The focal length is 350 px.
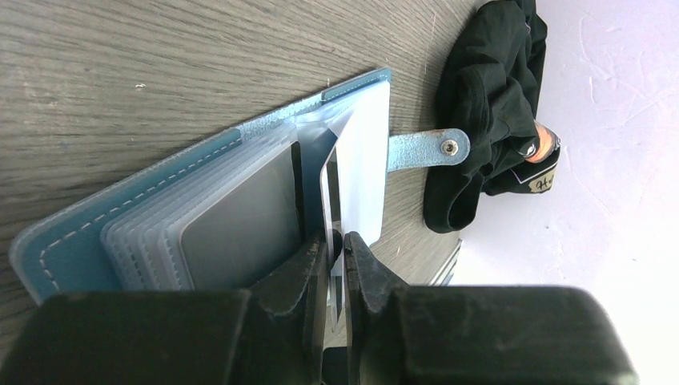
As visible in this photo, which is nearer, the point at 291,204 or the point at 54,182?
the point at 54,182

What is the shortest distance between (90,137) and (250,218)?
42 millimetres

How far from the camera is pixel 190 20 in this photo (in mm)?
82

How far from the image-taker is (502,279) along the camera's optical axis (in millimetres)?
630

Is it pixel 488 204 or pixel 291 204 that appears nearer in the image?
pixel 291 204

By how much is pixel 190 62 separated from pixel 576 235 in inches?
25.19

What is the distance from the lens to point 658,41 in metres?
0.47

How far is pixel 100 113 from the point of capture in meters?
0.07

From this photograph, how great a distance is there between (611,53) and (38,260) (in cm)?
66.3

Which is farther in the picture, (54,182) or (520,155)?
(520,155)

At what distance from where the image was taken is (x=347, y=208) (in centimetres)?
15.5

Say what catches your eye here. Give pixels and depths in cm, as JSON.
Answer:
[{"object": "card holder", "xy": [64, 257], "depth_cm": 6.4}, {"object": "flat matte grey card", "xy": [241, 233], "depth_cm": 9.5}]

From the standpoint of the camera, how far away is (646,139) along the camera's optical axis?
49.2cm

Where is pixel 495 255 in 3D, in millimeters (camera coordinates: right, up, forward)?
(285, -111, 630)

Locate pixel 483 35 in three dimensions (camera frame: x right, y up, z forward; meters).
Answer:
(0.118, 0.130, 0.281)

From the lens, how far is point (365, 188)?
17.7cm

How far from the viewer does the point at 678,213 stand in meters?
0.49

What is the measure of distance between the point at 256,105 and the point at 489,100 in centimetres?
20.4
